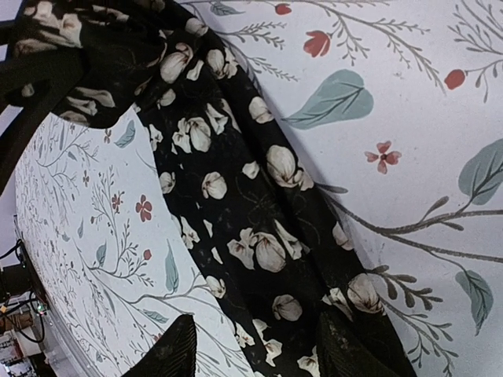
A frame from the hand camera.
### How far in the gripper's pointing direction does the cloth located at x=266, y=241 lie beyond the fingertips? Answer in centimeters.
Approximately 1.9 cm.

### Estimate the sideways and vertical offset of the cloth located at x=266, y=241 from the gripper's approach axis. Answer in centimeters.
0.4 cm right, 2.6 cm up.

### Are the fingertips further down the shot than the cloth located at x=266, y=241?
Yes.

